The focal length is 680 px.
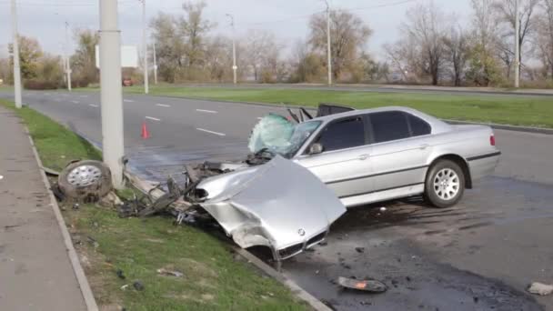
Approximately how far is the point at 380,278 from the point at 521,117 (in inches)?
706

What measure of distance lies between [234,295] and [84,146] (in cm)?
1290

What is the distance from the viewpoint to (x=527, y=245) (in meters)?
7.32

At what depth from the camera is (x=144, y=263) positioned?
6.49 meters

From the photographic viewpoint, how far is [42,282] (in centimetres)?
560

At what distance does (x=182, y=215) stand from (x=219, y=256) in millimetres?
1369

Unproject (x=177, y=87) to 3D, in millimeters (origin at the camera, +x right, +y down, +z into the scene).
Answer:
(-10281, -7059, 70750)

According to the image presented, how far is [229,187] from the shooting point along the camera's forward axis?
7.61m

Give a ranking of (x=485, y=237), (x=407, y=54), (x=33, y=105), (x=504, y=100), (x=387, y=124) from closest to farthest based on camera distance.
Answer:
1. (x=485, y=237)
2. (x=387, y=124)
3. (x=504, y=100)
4. (x=33, y=105)
5. (x=407, y=54)

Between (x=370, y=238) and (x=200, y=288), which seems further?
(x=370, y=238)

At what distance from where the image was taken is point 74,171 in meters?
9.39

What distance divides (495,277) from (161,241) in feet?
11.6

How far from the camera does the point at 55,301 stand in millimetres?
5125

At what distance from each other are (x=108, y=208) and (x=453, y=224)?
457cm

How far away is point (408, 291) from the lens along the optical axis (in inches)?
241

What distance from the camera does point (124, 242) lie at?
7.35 meters

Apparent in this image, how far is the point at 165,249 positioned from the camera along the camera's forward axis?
7129 mm

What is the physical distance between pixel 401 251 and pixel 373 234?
859 millimetres

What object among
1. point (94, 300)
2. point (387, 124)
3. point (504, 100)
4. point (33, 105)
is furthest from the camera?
point (33, 105)

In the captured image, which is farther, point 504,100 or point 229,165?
point 504,100

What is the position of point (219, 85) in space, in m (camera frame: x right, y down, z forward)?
(-5.96, -7.29, 71.19)

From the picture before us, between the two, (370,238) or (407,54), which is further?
(407,54)

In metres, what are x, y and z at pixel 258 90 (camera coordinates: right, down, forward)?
(-1.42, -5.19, 54.19)
